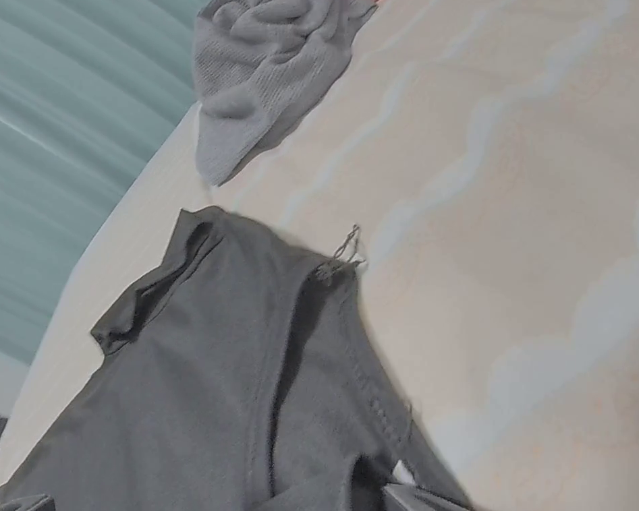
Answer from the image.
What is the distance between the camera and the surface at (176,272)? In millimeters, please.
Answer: Roughly 262 mm.
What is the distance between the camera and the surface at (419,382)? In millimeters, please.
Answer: Roughly 101 mm.
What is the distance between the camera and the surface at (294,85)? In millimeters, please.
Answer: Roughly 268 mm.
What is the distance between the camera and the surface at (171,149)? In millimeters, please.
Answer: Roughly 711 mm.
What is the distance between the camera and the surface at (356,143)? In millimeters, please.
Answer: Roughly 203 mm.
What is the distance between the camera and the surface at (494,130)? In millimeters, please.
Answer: Roughly 138 mm.
